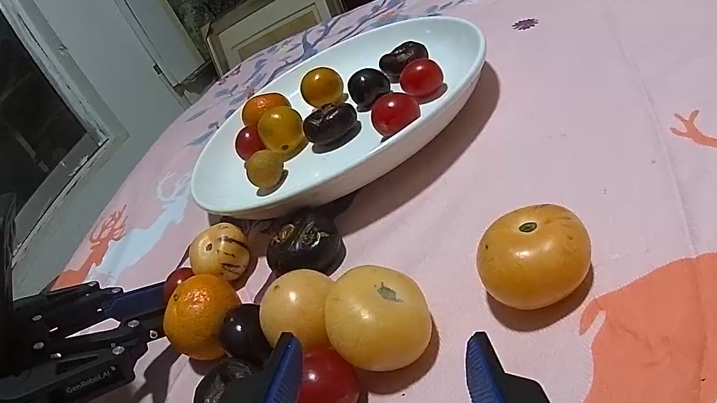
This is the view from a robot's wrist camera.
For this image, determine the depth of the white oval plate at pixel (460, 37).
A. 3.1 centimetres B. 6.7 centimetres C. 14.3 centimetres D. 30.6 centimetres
D
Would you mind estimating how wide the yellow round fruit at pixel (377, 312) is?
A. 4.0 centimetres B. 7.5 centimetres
A
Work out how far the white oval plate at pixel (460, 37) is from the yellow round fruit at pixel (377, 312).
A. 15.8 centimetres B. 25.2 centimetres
B
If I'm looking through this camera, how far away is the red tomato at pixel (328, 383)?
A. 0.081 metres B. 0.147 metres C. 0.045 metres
B
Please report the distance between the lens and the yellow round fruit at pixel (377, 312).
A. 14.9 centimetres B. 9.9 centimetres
A
